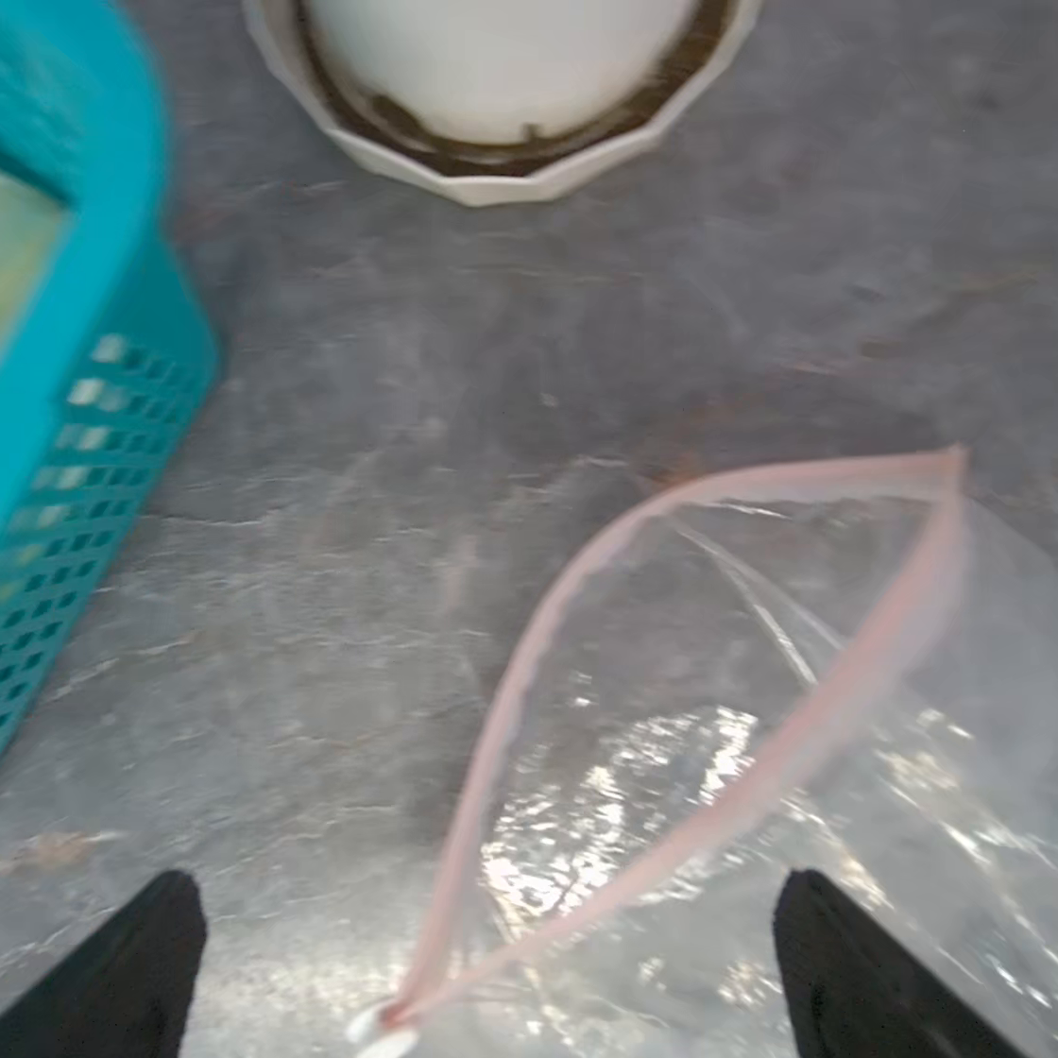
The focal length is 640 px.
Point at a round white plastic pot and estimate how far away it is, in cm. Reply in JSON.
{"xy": [500, 73], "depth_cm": 16.7}
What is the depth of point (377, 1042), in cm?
21.2
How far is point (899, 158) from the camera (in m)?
0.201
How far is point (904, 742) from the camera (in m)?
0.198
